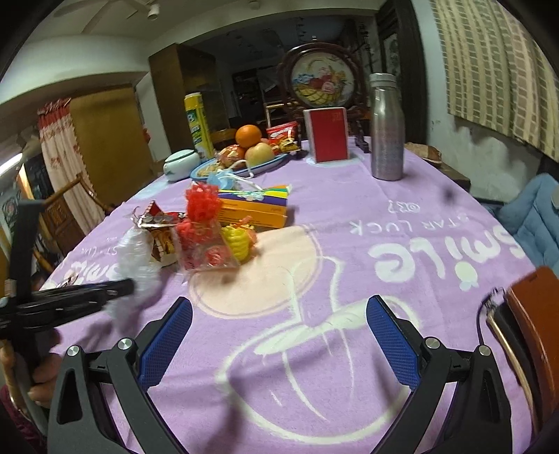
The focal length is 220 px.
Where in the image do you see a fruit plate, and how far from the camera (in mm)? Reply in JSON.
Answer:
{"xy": [244, 153], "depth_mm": 562}

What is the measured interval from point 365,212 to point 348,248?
8.6 cm

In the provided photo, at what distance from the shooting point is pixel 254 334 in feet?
0.556

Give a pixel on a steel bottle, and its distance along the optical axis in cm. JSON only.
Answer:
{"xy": [386, 127], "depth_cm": 33.3}

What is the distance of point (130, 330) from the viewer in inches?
7.13

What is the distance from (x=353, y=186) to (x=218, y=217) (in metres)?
0.249

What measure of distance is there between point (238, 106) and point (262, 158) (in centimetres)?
531.4

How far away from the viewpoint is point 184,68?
68.63 inches

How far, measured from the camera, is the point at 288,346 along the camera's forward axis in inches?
6.14

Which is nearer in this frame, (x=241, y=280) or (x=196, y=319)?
(x=196, y=319)

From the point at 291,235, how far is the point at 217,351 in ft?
0.559

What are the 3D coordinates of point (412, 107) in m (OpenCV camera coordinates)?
(1.049, -1.042, 1.251)

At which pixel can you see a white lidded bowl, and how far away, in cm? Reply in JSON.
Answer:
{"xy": [181, 163], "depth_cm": 63.4}

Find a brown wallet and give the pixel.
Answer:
[531, 332]

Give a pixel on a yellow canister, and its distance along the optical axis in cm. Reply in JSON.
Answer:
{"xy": [199, 122], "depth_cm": 64.4}

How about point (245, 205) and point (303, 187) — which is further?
point (303, 187)

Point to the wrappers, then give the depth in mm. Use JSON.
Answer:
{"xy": [195, 230], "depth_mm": 213}

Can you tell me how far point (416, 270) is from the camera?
0.626 ft

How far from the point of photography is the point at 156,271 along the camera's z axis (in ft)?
0.731

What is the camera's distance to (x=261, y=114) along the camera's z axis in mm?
4431

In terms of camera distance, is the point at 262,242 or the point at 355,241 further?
the point at 262,242

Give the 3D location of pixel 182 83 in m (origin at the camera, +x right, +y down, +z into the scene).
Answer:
(-1.108, -1.739, 1.783)

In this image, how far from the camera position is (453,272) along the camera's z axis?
0.173 metres
